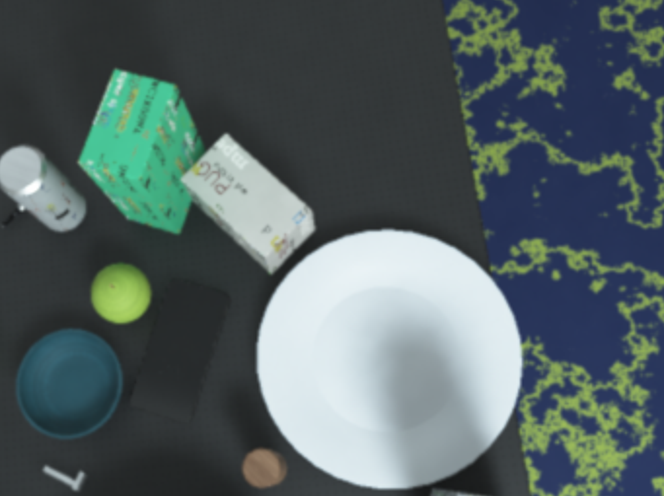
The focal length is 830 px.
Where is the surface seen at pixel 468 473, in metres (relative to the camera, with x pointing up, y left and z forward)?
(-0.224, -0.133, 0.838)

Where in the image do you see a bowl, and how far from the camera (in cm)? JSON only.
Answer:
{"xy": [69, 384], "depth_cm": 86.4}

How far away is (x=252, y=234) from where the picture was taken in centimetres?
83.2

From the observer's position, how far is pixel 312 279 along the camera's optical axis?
34.46 inches

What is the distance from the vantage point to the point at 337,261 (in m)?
0.88

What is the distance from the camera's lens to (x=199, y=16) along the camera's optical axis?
977mm

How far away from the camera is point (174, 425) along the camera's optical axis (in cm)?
85.5

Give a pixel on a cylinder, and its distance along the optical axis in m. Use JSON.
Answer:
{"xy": [263, 467], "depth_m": 0.760}

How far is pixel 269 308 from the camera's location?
0.86 meters

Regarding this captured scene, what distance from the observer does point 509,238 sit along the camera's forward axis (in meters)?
1.77

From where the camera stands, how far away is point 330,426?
2.766 ft
